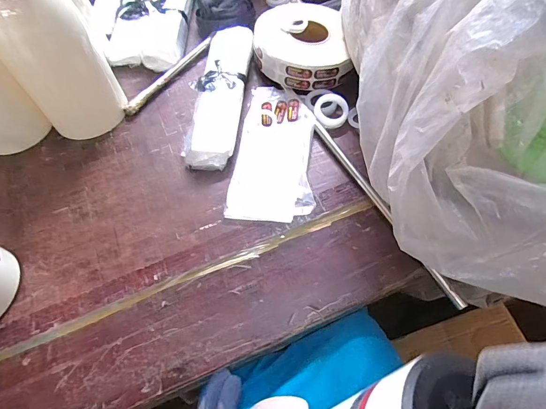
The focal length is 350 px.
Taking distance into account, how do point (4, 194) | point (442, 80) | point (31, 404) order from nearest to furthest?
point (442, 80) → point (31, 404) → point (4, 194)

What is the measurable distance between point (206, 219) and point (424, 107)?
33.3cm

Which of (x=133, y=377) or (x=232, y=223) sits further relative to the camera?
(x=232, y=223)

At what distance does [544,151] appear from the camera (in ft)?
1.153

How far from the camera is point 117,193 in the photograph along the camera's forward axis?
55.6 cm

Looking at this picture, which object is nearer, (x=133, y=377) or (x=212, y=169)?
(x=133, y=377)

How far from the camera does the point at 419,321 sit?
819mm

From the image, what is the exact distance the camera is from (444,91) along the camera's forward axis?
31.1cm

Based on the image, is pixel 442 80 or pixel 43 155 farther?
pixel 43 155

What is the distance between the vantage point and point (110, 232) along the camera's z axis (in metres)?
0.519

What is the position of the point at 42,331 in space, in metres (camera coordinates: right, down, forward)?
(-0.296, 0.163, 0.450)

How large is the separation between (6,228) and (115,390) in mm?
313

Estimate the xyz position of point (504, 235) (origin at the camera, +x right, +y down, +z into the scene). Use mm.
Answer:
(215, 29, 326)

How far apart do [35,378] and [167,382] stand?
15.9 cm

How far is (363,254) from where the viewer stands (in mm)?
494

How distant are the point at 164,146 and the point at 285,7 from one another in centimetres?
36.9

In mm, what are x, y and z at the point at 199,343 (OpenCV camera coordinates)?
(-93, 174, 439)

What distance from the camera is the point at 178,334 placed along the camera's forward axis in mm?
446

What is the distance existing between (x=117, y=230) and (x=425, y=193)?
1.389 feet

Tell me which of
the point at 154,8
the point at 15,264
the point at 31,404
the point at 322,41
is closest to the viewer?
the point at 31,404

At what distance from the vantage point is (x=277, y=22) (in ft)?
2.202

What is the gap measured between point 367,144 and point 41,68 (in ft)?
1.599

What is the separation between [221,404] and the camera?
0.358 m
